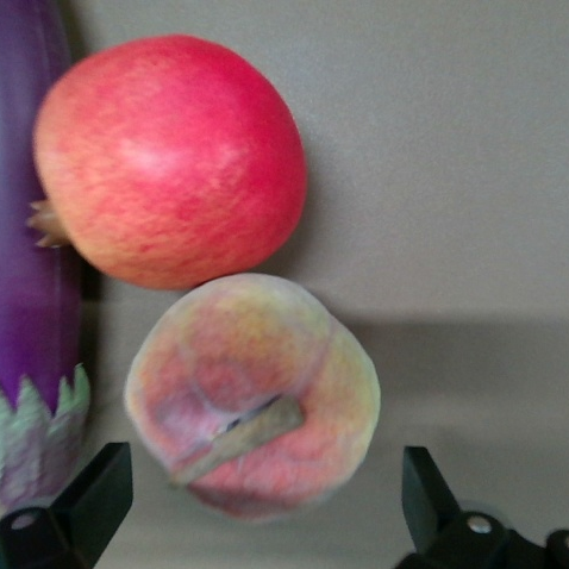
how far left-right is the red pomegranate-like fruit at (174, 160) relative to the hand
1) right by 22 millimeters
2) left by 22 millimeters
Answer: 2)
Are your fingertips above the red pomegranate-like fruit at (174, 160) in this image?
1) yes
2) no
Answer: 2)
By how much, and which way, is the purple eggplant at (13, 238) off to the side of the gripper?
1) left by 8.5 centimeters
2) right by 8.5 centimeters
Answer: 1)
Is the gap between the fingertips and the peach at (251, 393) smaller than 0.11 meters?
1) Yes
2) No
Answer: 1)
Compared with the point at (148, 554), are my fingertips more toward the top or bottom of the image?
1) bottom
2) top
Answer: 2)
